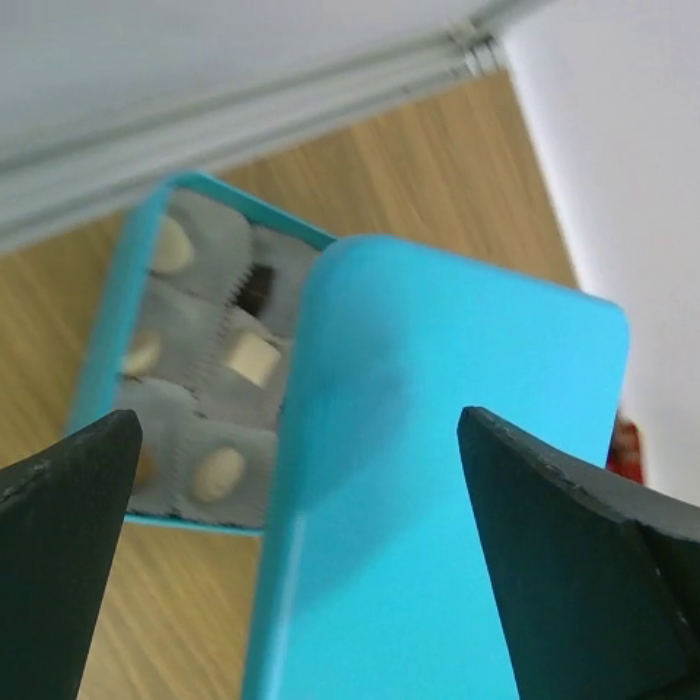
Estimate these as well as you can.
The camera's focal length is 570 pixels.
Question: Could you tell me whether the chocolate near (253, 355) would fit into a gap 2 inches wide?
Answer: Yes.

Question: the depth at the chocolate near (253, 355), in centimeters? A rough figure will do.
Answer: Approximately 34 centimeters.

